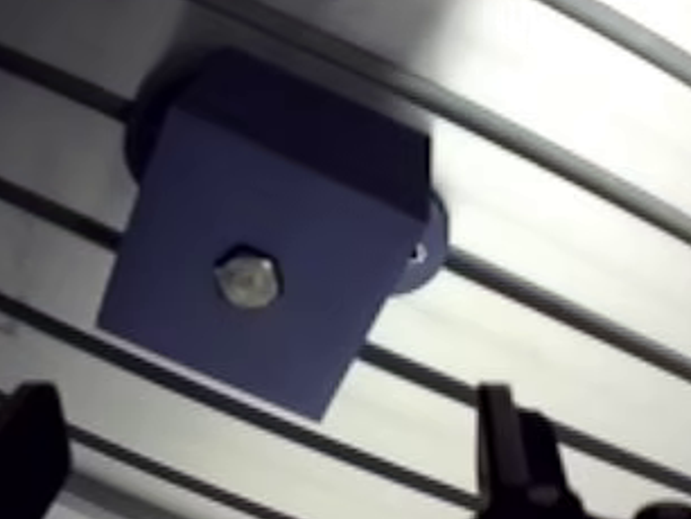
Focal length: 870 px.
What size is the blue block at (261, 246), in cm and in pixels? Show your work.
Actual size ≈ 9.5 cm
Edges: (206, 374), (329, 93)
Size in the image = sqrt((329 - 206)^2 + (374 - 93)^2) = 307 px
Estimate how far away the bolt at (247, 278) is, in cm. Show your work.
Actual size ≈ 1.8 cm
Edges: (215, 278), (278, 278)
Size in the image = 278 - 215 = 63 px
Depth = focal length * actual size / size in the image = 870 * 1.8 / 63 = 24.9 cm
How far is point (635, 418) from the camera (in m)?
0.342
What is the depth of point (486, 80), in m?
0.275
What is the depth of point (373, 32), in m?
0.268
